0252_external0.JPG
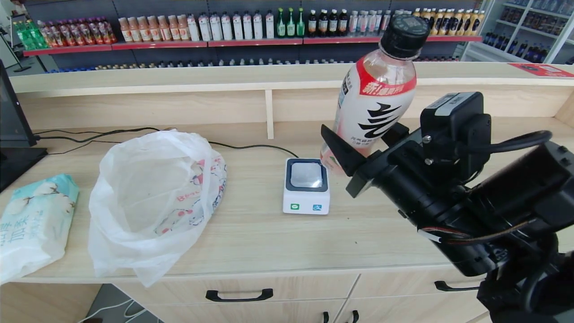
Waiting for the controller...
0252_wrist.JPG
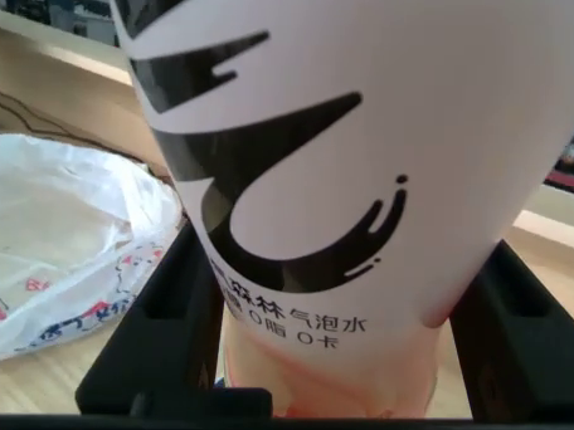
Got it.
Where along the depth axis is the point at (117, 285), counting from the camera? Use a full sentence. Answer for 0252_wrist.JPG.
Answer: Along the camera's viewing axis, the point at (117, 285) is 35.7 cm out.
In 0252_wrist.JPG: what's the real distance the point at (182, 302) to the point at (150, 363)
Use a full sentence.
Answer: Between the point at (182, 302) and the point at (150, 363), the distance is 1.8 cm.
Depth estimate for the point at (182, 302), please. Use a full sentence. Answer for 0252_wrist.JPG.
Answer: The point at (182, 302) appears at a camera distance of 8.7 cm.
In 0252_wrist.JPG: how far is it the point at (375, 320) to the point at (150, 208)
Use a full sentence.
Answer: The estimated distance from the point at (150, 208) to the point at (375, 320) is 40.9 cm.
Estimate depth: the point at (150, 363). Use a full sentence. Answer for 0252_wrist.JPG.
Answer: From where the picture was taken, the point at (150, 363) is about 7.1 cm away.
